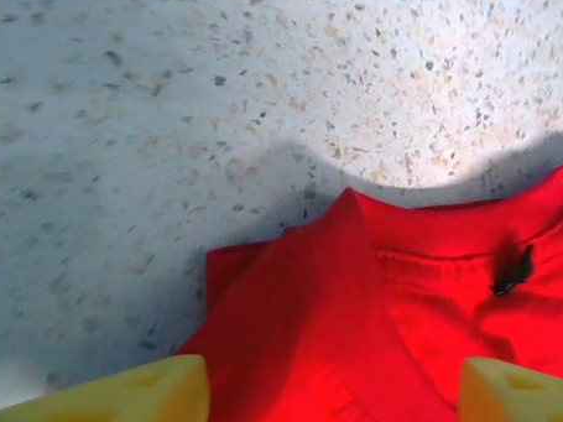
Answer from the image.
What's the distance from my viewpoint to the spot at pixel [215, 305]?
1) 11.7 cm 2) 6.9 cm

1) 11.7 cm

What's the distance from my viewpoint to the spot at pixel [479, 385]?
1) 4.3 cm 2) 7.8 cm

2) 7.8 cm

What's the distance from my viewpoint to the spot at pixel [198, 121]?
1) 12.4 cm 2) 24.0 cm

1) 12.4 cm

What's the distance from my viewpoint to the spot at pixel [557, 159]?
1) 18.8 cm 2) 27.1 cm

1) 18.8 cm

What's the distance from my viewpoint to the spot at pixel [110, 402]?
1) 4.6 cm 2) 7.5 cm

2) 7.5 cm

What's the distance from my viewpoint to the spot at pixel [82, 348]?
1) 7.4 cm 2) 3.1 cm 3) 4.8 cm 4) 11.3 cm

4) 11.3 cm

